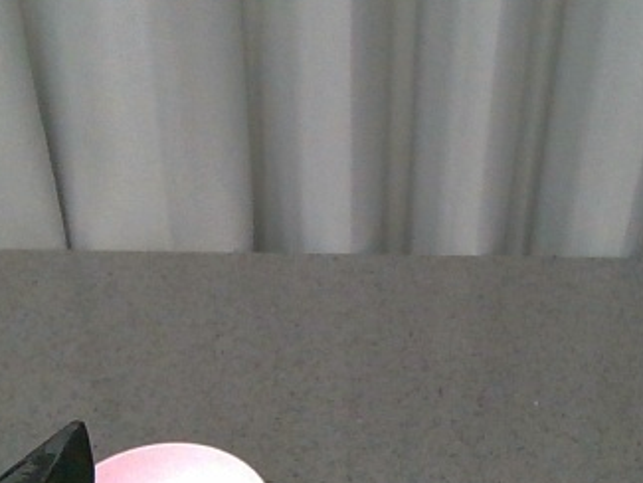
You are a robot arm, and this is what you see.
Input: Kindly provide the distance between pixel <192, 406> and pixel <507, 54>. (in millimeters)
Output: Somewhere around 377mm.
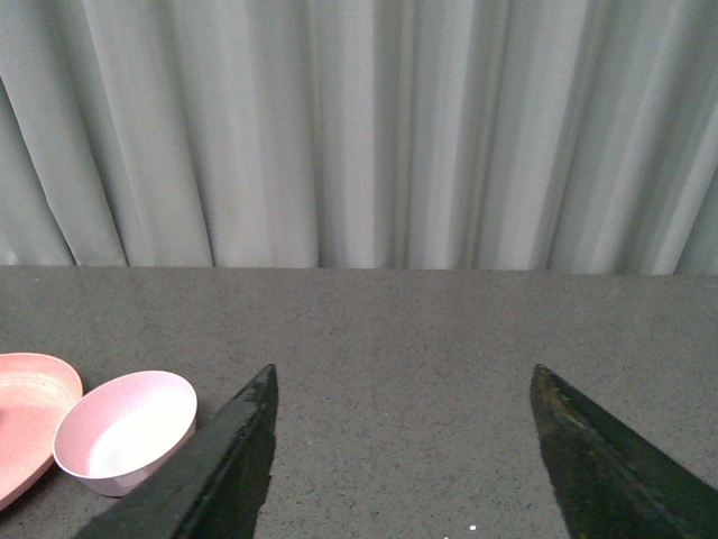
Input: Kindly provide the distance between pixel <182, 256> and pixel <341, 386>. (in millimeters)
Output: Somewhere around 381mm.
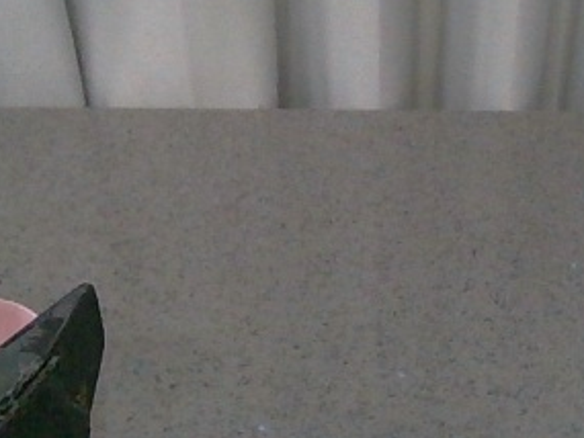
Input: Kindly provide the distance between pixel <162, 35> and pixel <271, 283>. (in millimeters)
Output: Somewhere around 267mm.
